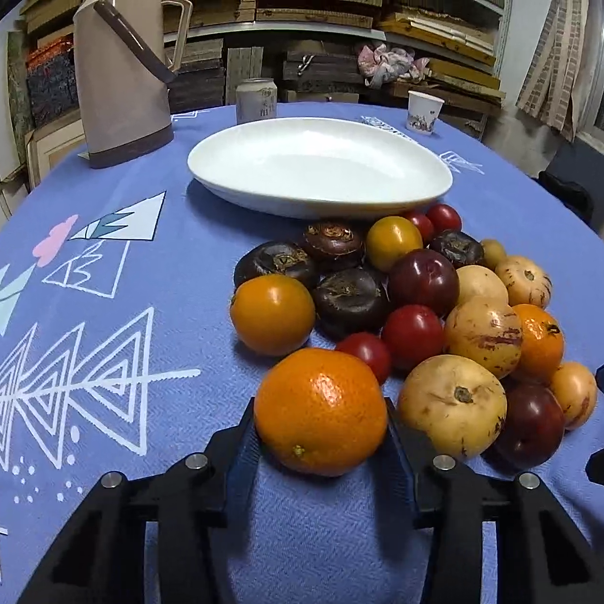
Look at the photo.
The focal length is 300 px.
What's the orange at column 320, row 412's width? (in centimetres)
4.4 cm
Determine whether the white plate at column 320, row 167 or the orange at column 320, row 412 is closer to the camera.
the orange
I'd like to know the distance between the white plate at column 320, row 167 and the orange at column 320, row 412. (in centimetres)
27.4 cm
